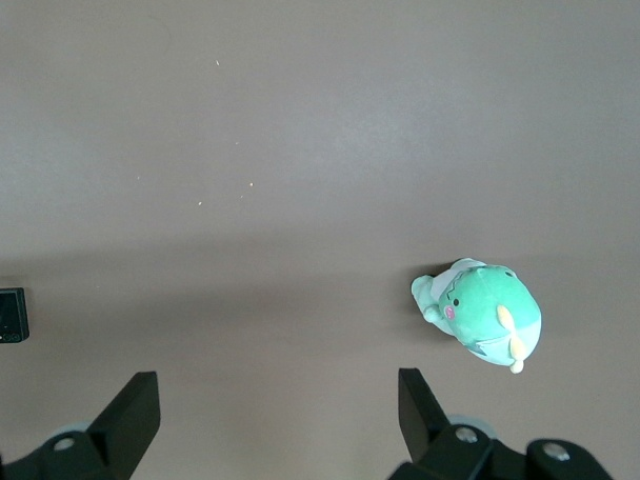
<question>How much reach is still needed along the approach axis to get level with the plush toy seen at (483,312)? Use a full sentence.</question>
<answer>To be level with the plush toy seen at (483,312), the gripper must still advance 26.5cm.</answer>
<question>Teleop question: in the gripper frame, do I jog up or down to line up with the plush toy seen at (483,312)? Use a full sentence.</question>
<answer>In the tool frame, the vertical direction toward the plush toy seen at (483,312) is down.</answer>
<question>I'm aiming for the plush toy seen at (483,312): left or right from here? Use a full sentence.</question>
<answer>Compared with the jaws, the plush toy seen at (483,312) is off to the right.</answer>
